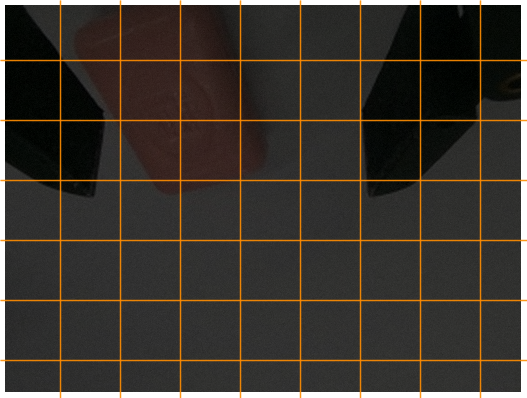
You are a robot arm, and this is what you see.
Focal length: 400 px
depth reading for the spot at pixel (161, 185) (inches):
6.9
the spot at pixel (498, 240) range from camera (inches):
8.5
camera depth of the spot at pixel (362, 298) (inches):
9.9
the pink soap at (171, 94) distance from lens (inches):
5.9
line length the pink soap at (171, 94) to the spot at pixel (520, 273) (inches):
8.6
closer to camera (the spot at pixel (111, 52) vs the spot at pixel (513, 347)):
spot at pixel (111, 52)
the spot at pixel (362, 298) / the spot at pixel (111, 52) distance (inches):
7.8
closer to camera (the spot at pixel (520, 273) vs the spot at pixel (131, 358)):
spot at pixel (520, 273)
